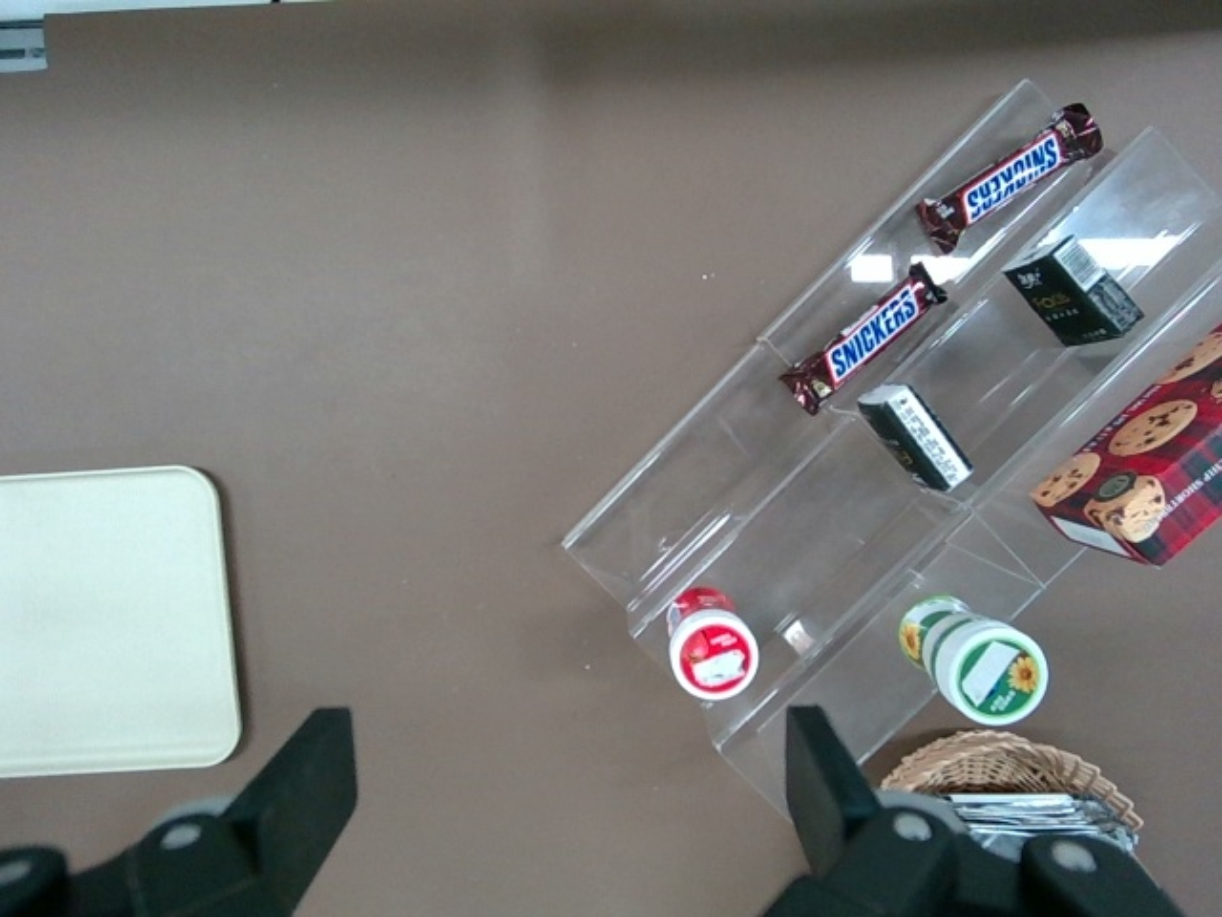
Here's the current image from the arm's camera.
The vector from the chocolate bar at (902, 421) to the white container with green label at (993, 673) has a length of 15.2 centimetres.
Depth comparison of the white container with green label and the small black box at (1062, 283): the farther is the small black box.
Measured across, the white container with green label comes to 4.6 centimetres.
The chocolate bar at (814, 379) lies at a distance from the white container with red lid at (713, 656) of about 22.5 centimetres.
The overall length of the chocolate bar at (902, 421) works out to 7.6 centimetres.
